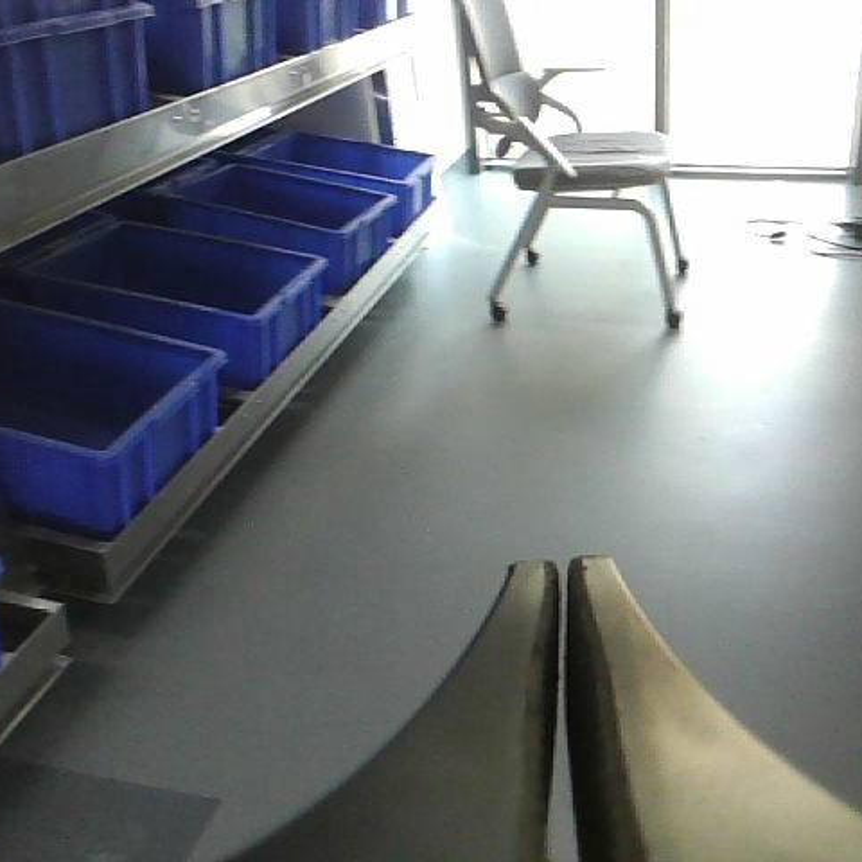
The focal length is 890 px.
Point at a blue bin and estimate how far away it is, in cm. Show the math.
Location: (273, 202)
Edges: (164, 203), (382, 249)
Apparent size = √((382 − 164)² + (249 − 203)²) = 223 px
Real size ≈ 54.0 cm
Distance = focal length × real size ÷ apparent size = 890 × 54.0 ÷ 223 = 215.5 cm
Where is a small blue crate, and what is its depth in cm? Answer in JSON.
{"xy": [97, 408], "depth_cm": 162.2}
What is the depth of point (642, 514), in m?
1.722
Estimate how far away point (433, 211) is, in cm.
289.1
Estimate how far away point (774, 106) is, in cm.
400.9
